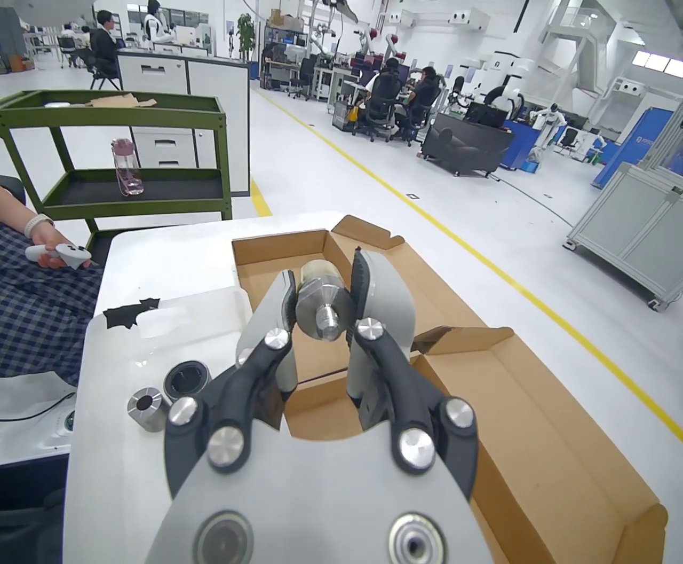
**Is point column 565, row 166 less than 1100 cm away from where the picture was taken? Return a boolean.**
true

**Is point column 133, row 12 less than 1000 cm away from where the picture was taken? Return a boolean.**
true

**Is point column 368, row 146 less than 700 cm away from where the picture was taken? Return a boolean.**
true

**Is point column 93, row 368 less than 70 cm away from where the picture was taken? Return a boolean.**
true

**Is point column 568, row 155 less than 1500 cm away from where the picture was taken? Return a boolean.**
true

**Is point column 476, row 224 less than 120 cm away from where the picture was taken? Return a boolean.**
false

